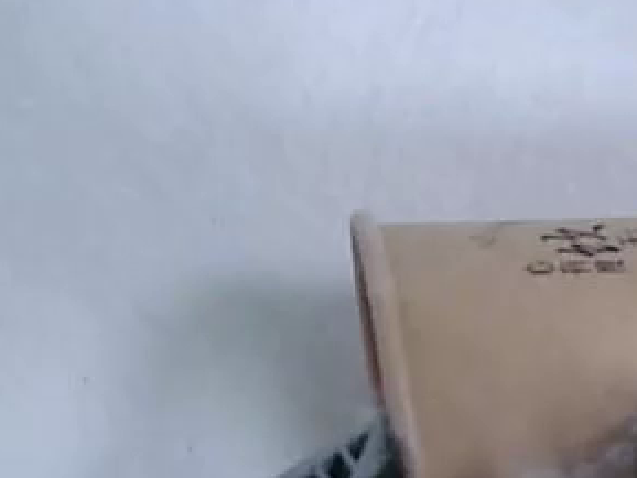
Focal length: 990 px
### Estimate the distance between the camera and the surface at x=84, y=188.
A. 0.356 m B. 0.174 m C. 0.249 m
B. 0.174 m

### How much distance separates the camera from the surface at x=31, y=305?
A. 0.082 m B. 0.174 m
B. 0.174 m

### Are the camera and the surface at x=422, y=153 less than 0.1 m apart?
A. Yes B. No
B. No

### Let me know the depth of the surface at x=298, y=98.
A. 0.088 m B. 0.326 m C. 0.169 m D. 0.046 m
C. 0.169 m

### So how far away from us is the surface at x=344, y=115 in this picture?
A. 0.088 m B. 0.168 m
B. 0.168 m

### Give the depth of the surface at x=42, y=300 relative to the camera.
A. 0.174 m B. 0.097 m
A. 0.174 m

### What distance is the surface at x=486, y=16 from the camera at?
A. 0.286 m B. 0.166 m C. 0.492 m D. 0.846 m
B. 0.166 m

